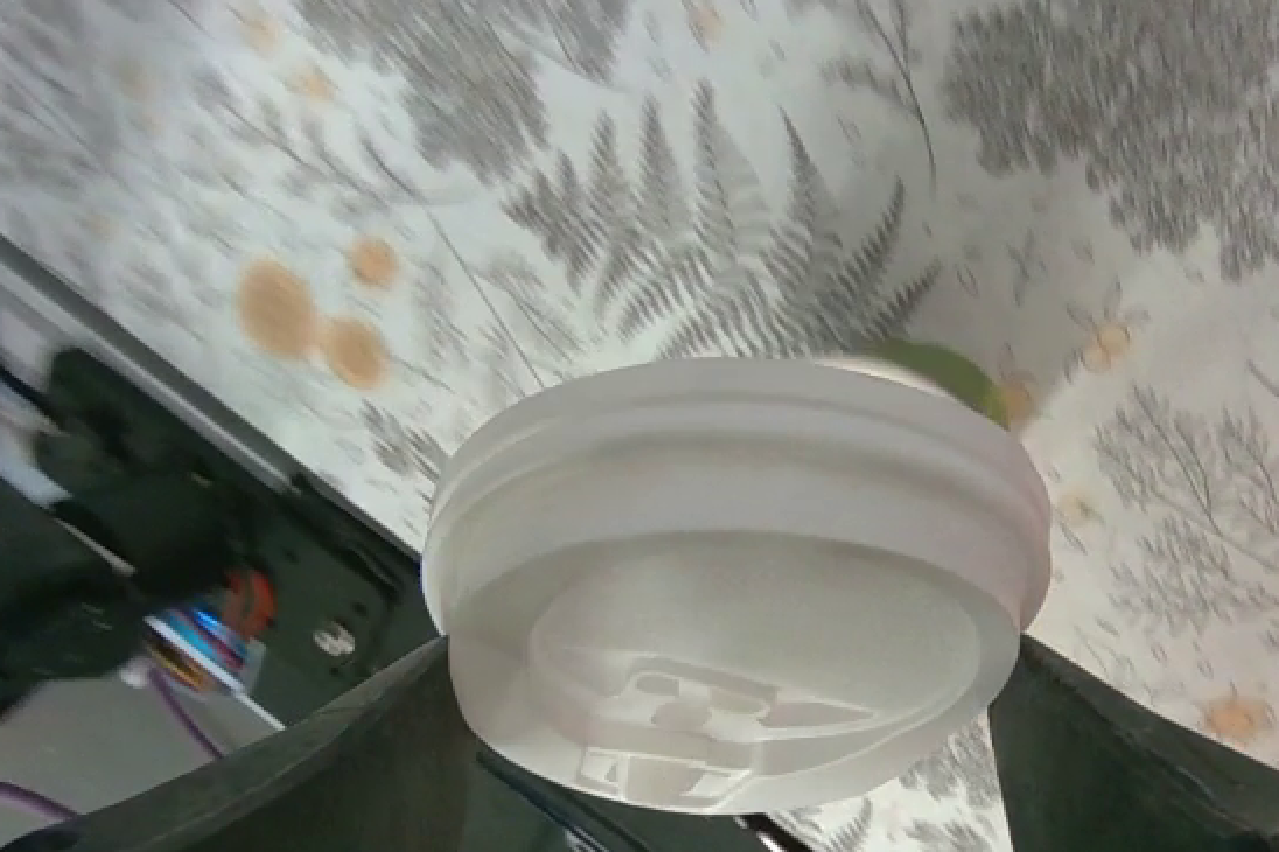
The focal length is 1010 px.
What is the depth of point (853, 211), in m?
0.327
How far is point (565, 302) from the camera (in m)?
0.372
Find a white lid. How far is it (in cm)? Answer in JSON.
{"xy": [734, 563], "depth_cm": 11.0}
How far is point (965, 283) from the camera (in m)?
0.323
